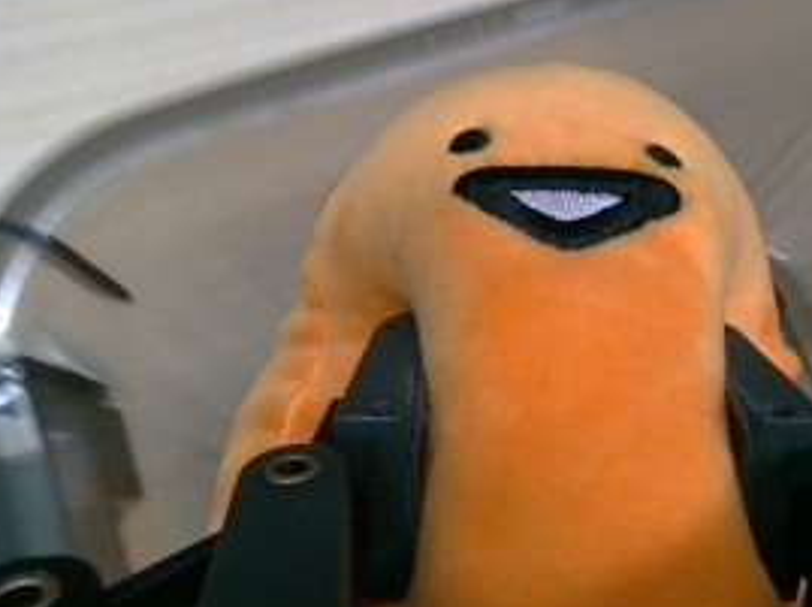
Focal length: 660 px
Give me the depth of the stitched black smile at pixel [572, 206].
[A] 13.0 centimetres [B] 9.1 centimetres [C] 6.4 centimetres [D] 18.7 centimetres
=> B
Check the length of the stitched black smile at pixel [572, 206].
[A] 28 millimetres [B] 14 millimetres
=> A
